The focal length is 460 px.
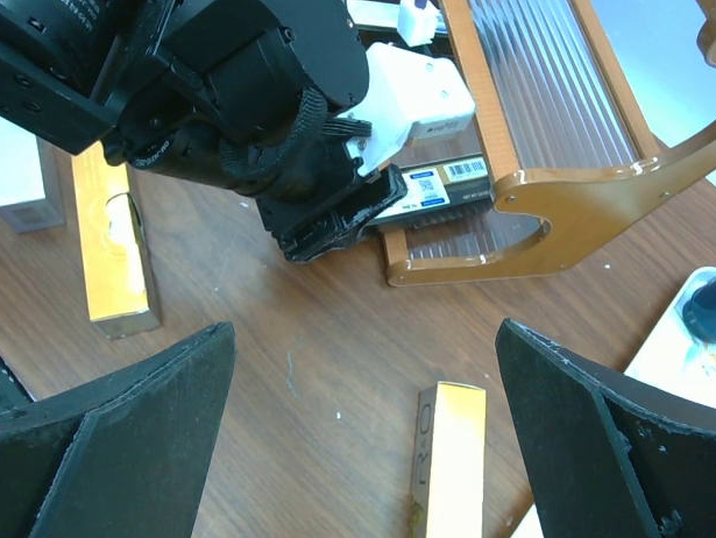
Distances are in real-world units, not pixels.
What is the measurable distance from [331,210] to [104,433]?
0.236m

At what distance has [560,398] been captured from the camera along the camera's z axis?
0.324 feet

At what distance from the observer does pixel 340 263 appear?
0.432 m

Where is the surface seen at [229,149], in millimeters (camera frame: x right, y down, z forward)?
(-62, -57, 222)

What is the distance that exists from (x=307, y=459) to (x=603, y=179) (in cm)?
29.7

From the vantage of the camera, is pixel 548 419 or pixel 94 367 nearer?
pixel 548 419

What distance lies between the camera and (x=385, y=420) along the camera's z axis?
1.251ft

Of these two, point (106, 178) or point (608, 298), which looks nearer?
point (106, 178)

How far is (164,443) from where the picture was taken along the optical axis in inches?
3.97

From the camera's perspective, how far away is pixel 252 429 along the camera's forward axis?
1.185 ft

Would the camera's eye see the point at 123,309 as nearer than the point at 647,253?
Yes

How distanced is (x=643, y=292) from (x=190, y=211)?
1.542ft

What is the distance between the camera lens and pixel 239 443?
35.6 cm

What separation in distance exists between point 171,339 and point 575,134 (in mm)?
360

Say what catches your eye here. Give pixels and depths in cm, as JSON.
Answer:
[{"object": "gold-orange carton", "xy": [451, 455], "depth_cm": 33.3}]

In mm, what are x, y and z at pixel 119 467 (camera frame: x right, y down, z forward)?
(-44, 36, 83)

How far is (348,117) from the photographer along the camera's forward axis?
269mm

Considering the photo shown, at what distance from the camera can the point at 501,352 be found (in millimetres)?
146
